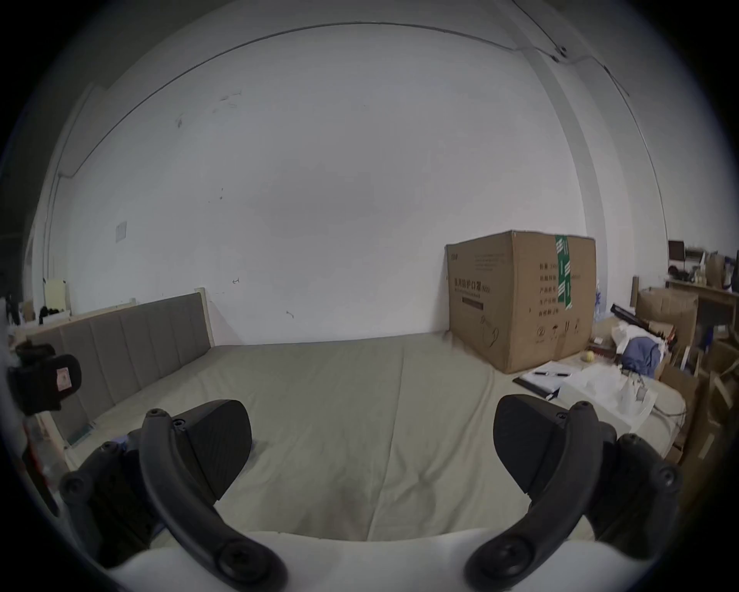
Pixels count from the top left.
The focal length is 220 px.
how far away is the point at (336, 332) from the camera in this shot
It's 1.240 meters away.
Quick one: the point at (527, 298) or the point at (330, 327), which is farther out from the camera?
The point at (330, 327) is deeper.
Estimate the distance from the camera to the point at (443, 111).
Its depth is about 1.054 meters.
